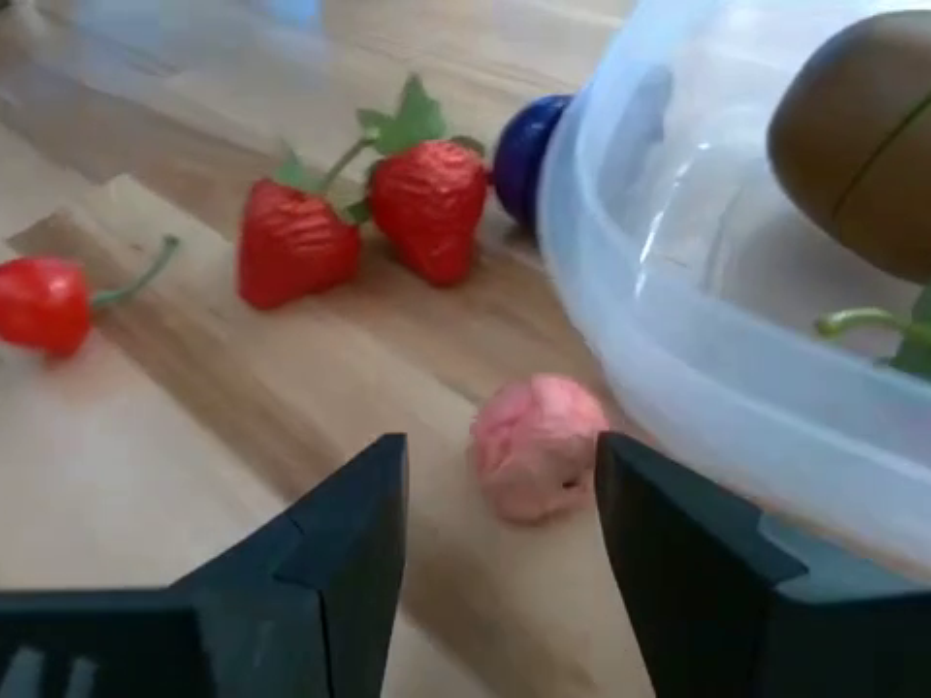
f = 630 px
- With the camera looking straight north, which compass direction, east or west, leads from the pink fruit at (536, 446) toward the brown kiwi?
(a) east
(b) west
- (a)
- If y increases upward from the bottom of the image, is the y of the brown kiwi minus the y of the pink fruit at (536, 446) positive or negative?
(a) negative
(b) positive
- (b)
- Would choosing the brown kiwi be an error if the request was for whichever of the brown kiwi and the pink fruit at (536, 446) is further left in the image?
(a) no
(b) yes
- (b)
